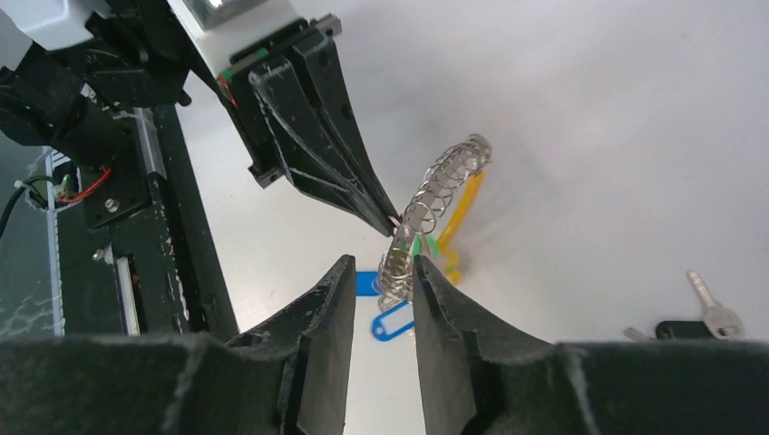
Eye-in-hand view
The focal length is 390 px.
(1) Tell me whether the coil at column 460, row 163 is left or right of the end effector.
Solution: Right.
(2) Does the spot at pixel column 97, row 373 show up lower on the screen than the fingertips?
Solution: Yes.
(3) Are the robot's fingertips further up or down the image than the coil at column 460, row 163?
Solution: Down.
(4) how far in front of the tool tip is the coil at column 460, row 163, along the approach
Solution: 107 millimetres.
